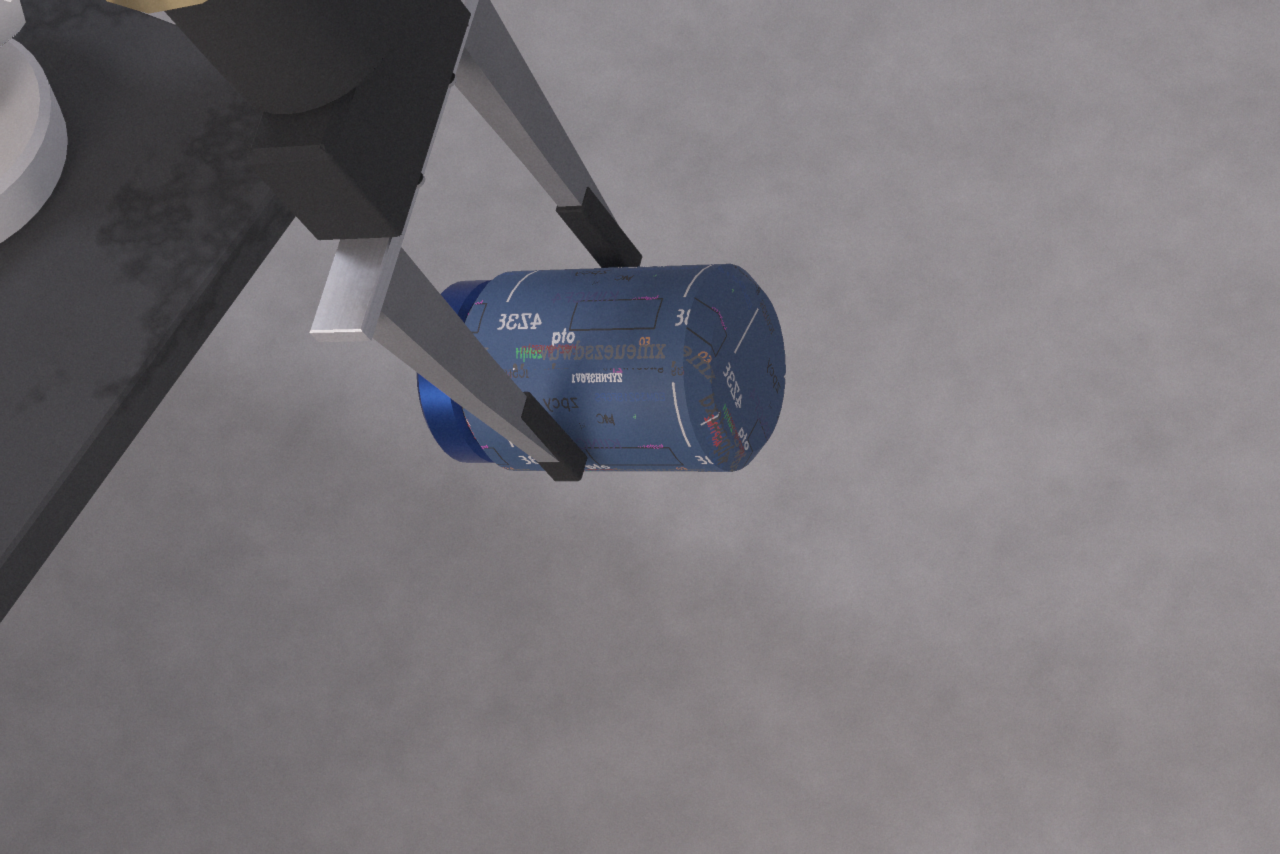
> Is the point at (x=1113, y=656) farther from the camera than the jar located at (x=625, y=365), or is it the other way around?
the point at (x=1113, y=656)
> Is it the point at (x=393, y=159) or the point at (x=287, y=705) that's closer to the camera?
the point at (x=393, y=159)
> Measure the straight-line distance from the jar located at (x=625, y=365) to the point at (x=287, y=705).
1.149 m
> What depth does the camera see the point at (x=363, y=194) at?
0.799 m
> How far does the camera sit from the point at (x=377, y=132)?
0.804 m
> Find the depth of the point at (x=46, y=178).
1.357 m
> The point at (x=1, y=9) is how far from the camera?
1.290 m
